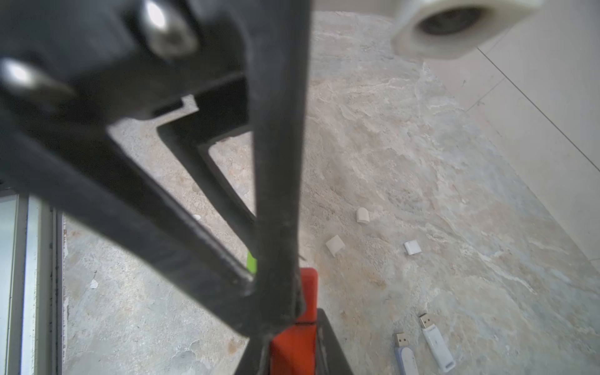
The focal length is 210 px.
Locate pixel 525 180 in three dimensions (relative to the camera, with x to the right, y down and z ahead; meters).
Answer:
(0.432, -0.031, 0.389)

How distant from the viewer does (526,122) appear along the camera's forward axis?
37.5 centimetres

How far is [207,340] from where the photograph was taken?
0.208 meters

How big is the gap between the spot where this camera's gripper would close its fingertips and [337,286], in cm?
17.7

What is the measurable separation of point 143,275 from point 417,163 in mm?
429

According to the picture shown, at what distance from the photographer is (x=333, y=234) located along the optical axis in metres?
0.284

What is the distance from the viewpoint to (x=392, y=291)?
0.266 meters

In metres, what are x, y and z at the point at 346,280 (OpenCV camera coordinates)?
(0.067, 0.095, 0.260)

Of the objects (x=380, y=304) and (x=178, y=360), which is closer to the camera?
(x=178, y=360)

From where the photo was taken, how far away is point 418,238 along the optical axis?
1.005 feet

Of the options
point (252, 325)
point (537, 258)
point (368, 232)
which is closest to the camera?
point (252, 325)

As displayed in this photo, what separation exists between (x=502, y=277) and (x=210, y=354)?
0.401 metres

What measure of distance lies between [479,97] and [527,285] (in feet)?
1.087

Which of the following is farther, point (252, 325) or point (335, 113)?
point (335, 113)

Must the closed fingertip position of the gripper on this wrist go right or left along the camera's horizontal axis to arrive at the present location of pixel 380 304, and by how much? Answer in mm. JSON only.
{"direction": "right", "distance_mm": 108}

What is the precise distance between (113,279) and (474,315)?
43.1 cm

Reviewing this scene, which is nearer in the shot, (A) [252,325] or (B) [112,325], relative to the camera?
(A) [252,325]

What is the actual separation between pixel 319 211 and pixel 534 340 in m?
0.321

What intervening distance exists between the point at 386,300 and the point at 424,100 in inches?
16.08

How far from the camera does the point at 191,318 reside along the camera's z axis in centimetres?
21.3

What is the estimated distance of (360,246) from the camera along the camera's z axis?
0.284 m

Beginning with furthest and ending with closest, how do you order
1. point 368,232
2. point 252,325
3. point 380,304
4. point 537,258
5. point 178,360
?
point 537,258 > point 368,232 > point 380,304 > point 178,360 > point 252,325

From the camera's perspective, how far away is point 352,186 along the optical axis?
323 millimetres

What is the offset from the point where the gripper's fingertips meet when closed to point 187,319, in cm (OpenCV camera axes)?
(-10.5, 6.3, 11.7)

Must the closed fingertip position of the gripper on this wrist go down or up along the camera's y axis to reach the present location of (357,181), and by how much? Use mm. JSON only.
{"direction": "up", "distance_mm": 75}

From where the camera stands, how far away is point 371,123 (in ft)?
1.287

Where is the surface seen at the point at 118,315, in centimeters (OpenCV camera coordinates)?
(-16.7, 10.6, 20.3)
